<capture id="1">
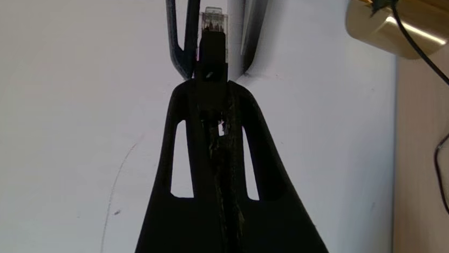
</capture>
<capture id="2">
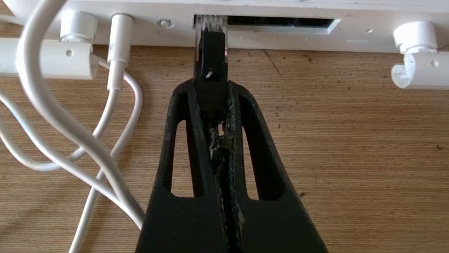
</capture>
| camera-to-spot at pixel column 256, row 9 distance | 12.9 centimetres |
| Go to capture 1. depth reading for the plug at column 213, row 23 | 12.7 centimetres |
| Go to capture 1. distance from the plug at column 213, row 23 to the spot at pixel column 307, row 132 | 42.0 centimetres |
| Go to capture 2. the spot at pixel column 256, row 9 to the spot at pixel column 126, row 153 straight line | 7.7 centimetres |
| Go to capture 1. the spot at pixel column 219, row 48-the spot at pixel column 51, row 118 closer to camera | the spot at pixel column 219, row 48 |
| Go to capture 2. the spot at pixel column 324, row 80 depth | 16.1 centimetres |
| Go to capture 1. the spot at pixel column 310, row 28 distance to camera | 58.0 centimetres |
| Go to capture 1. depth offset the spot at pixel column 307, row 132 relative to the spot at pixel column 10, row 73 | 12.3 centimetres |
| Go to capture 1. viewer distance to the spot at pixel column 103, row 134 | 42.5 centimetres |
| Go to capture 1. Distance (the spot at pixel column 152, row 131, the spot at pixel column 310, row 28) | 31.4 centimetres |
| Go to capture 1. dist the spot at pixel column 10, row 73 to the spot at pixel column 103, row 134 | 13.9 centimetres |
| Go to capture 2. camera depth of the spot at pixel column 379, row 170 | 15.3 centimetres |
